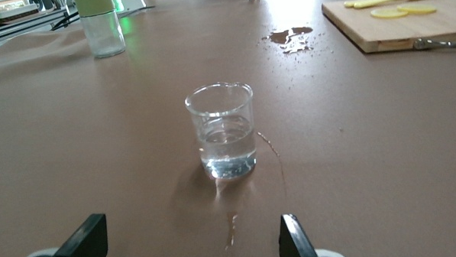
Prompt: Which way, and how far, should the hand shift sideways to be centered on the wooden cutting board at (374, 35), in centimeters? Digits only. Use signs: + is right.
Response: 24.0

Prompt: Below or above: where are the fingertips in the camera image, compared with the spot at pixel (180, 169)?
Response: below

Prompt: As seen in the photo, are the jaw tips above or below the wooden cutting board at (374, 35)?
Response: below

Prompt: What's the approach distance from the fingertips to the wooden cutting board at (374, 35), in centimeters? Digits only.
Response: 27.1

